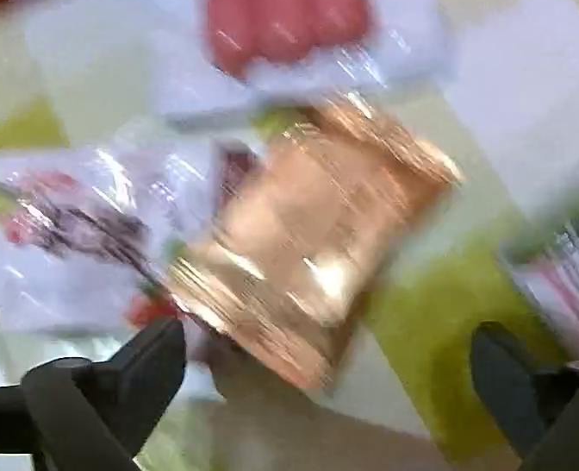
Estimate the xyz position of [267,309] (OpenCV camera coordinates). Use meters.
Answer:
(-0.006, 0.019, 0.166)

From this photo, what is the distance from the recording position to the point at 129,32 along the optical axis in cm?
20.3

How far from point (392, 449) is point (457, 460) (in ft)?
0.06

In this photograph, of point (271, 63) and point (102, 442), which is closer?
point (102, 442)

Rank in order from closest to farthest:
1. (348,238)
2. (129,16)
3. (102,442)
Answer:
(102,442)
(348,238)
(129,16)

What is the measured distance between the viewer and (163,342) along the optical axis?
0.13 m

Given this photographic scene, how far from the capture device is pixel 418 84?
185mm

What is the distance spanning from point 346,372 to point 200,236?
0.06 metres

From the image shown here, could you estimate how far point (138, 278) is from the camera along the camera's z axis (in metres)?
0.18

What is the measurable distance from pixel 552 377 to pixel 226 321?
0.09m

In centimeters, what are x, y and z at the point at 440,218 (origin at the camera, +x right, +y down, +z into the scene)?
(4.2, -0.4, 17.7)

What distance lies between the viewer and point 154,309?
0.18m

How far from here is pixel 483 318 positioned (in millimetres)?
170

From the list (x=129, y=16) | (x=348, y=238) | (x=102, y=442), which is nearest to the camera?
(x=102, y=442)

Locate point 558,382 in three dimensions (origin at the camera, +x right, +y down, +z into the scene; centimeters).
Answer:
(4.6, 2.6, 10.2)

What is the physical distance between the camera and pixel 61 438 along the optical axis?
3.16 inches

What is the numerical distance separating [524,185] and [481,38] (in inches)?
1.90

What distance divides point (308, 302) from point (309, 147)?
4.3 cm

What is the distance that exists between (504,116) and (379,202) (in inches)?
1.86

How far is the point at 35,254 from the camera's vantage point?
0.17 meters

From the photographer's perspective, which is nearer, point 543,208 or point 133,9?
point 543,208

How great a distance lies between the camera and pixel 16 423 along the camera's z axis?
91mm

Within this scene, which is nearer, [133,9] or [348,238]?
[348,238]
